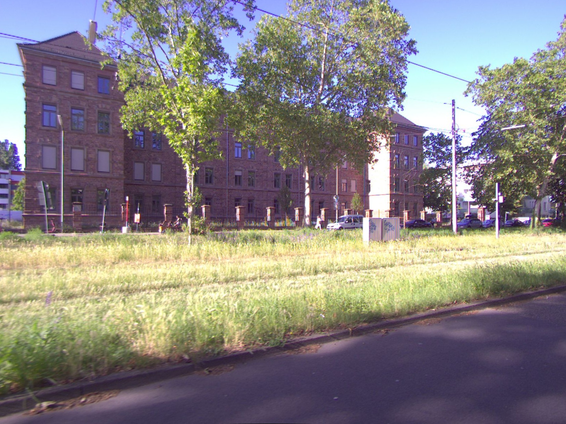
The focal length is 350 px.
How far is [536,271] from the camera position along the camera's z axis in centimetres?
798

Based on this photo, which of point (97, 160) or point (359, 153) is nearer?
point (359, 153)

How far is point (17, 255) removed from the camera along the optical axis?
9938 millimetres

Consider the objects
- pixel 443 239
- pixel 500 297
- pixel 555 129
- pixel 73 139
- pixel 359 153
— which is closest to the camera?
pixel 500 297

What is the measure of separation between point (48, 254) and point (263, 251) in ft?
22.2

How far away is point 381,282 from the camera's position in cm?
641

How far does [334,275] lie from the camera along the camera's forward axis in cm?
774

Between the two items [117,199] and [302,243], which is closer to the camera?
[302,243]

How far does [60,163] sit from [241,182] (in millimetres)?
22457

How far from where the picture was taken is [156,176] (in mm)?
43002

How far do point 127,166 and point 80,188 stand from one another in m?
8.00

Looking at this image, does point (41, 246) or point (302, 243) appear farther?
point (302, 243)

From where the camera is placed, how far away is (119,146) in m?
35.5

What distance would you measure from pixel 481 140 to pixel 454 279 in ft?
115

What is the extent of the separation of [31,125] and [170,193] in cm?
1616

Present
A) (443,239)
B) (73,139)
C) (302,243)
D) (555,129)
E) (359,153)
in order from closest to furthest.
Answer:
(302,243) → (443,239) → (359,153) → (73,139) → (555,129)

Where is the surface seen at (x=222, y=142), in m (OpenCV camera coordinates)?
(-8.35, -9.20, 47.53)

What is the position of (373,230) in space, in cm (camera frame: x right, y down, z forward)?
(424, 85, 1654)

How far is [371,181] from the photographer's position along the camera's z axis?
59983mm

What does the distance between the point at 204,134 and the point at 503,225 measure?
38.9m

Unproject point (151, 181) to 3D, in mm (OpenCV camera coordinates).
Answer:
(-16249, -3574, 42582)

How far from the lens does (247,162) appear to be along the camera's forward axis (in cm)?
4974

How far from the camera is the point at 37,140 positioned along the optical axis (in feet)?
104
